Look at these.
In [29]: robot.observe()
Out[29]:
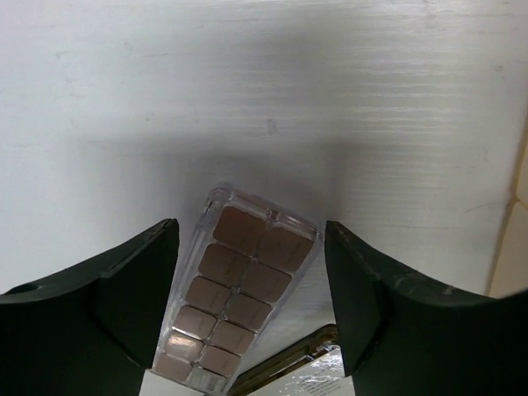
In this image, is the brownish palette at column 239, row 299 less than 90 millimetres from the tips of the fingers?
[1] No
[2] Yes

2

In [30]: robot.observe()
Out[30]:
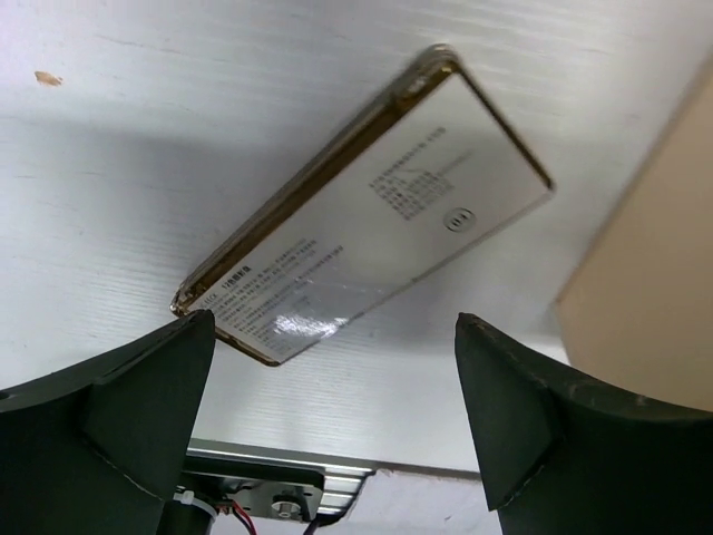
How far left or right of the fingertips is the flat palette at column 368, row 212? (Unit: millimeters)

Right: 11 millimetres.

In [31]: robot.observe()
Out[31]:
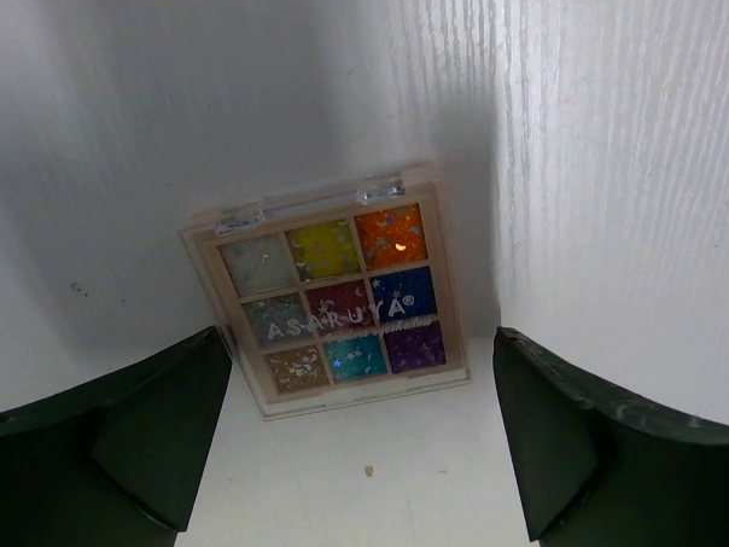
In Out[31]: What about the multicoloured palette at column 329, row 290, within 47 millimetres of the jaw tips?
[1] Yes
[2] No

1

